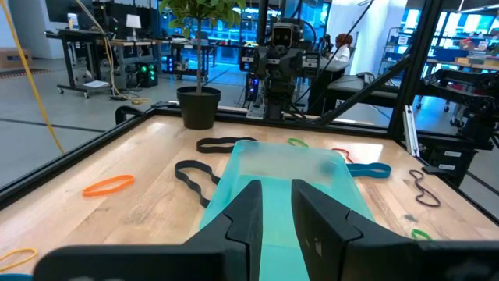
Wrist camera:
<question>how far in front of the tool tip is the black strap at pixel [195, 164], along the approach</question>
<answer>roughly 34.5 cm</answer>
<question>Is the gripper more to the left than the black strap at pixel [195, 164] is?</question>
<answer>no</answer>
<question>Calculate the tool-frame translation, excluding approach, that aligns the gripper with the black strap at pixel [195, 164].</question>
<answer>left by 12.0 cm; down by 14.8 cm</answer>
